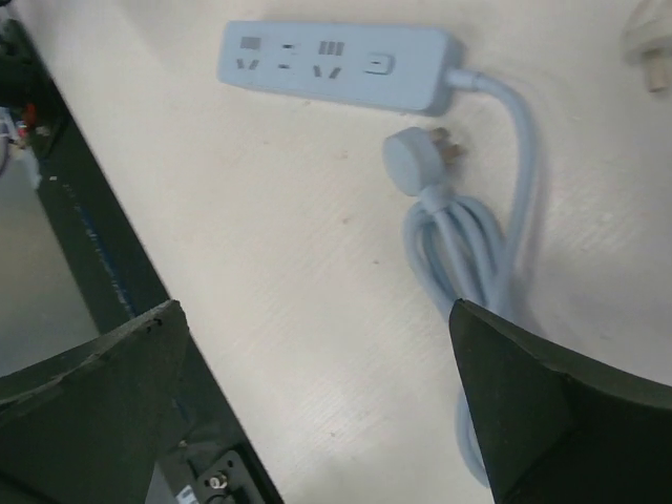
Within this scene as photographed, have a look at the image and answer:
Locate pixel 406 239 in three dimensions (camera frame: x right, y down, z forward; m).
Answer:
(0.039, -0.007, 0.258)

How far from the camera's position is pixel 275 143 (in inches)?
13.28

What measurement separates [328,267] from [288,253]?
0.037 metres

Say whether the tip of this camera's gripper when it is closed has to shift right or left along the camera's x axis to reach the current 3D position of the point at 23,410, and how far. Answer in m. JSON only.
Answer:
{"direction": "left", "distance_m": 0.041}

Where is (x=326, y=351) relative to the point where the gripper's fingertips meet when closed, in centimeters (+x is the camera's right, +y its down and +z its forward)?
(-0.1, 5.2, 17.0)

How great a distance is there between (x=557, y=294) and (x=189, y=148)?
0.308m

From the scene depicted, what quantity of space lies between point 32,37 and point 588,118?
2.038ft

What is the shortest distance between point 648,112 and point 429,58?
0.107 m

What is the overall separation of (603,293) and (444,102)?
13.0cm

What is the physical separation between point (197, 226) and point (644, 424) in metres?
0.366

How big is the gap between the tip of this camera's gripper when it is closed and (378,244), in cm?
15.0

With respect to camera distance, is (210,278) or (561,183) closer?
(561,183)

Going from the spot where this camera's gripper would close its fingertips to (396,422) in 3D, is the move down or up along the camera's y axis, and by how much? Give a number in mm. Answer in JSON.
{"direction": "down", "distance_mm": 92}

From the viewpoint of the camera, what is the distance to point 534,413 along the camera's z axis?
0.093 meters

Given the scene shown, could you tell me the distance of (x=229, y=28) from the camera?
323mm

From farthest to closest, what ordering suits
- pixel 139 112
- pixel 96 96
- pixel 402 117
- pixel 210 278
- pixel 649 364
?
1. pixel 96 96
2. pixel 139 112
3. pixel 210 278
4. pixel 402 117
5. pixel 649 364

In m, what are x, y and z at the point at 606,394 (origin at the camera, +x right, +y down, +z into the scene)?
(0.043, 0.023, 0.073)

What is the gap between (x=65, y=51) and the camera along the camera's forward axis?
1.631 feet

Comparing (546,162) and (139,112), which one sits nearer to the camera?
(546,162)

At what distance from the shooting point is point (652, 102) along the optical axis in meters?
0.214

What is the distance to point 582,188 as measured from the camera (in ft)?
0.756

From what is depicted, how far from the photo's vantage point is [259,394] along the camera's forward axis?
356 millimetres

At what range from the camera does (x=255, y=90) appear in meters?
0.342

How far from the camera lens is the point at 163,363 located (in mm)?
127

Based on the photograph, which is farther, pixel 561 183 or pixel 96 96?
pixel 96 96

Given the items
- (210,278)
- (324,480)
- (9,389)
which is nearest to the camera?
(9,389)

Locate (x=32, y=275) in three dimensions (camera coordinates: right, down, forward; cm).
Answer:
(-39.2, 3.0, 56.5)
